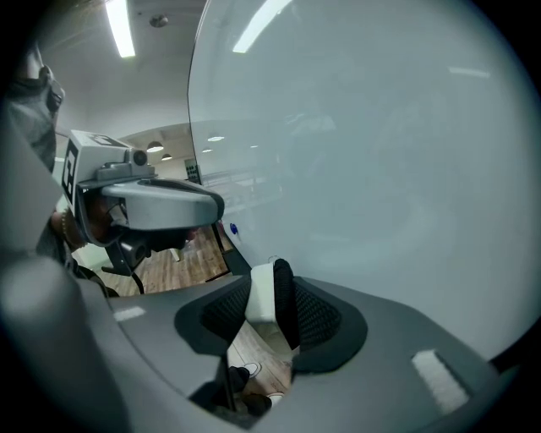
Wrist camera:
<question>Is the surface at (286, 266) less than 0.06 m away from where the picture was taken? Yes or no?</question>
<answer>no</answer>
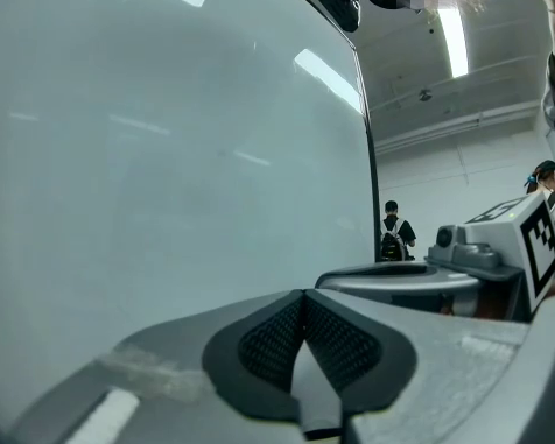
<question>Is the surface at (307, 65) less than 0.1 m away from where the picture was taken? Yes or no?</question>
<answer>no</answer>
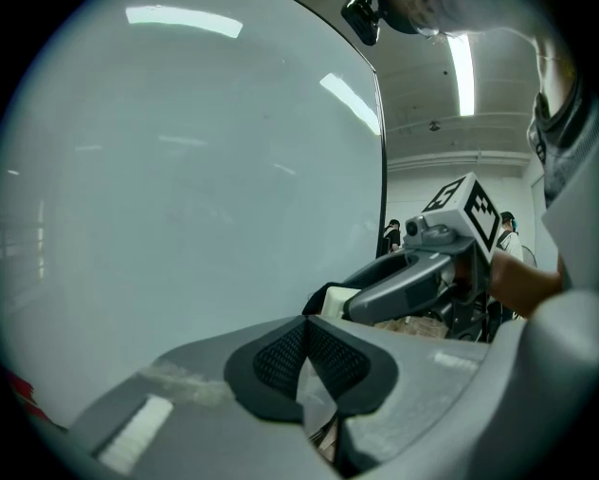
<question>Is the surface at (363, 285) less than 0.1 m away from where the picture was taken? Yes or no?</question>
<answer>no</answer>
